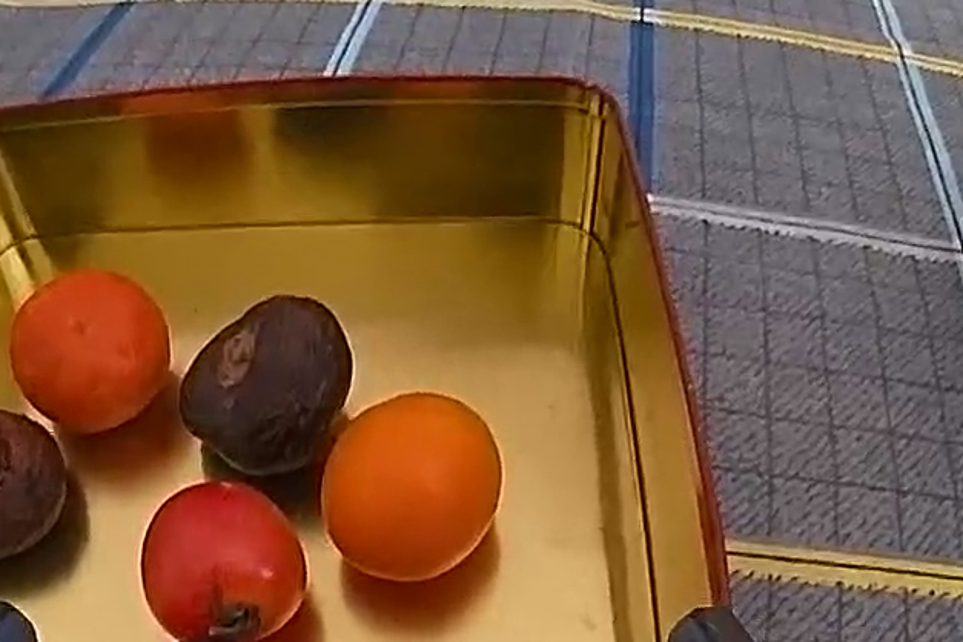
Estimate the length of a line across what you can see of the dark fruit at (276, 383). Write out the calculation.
True size: about 3.9 cm
Opposite edges: (213, 452), (336, 320)
Apparent size = sqrt((336 - 213)^2 + (452 - 320)^2) = 180 px
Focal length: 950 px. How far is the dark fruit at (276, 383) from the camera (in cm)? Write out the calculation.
Depth = focal length * true size / apparent size = 950 * 3.9 / 180 = 20.6 cm
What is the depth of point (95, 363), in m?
0.206
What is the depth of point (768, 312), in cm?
23.0
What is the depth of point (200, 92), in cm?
22.7
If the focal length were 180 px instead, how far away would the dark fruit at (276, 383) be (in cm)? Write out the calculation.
Depth = focal length * true size / apparent size = 180 * 3.9 / 180 = 3.9 cm
